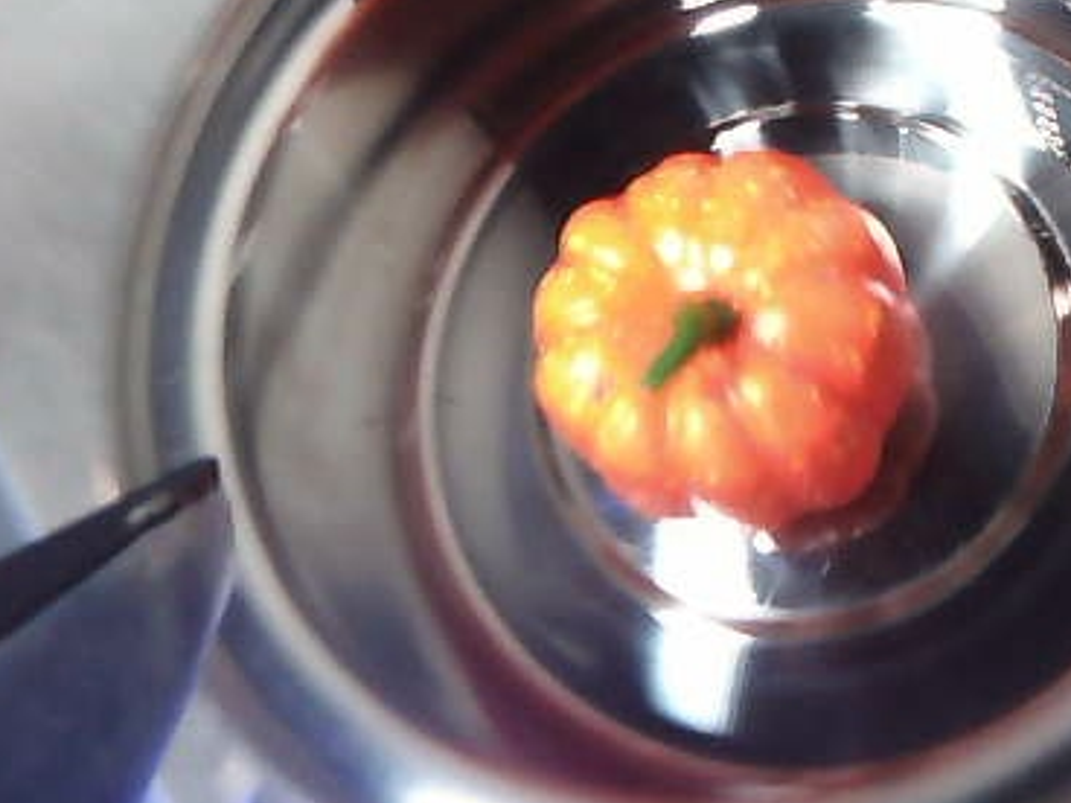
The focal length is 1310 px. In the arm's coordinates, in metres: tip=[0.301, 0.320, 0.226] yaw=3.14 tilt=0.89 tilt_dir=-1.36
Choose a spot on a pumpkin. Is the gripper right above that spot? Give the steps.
Pumpkin: at (729, 336)
Where the gripper would land: (899, 756)
Gap right in the image ≈ -0.016 m
Gap up in the image ≈ 0.063 m
Image right, in the arm's axes = (cos(yaw), sin(yaw)) = (cos(3.14), sin(3.14)) = (-1.000, 0.002)
Image up, in the arm's axes = (-sin(yaw), cos(yaw)) = (-0.002, -1.000)
Move = gap right * image right + gap up * image up = -0.016 * (-1.000, 0.002) + 0.063 * (-0.002, -1.000) = (0.016, -0.063) m
Goal = tip + move = (0.301, 0.320) + (0.016, -0.063) = (0.317, 0.257) m
Length of the move = sqrt(0.016^2 + (-0.063)^2) = 0.065 m
Lined up (within 0.02 m)? 0.065 >= 0.02, so no
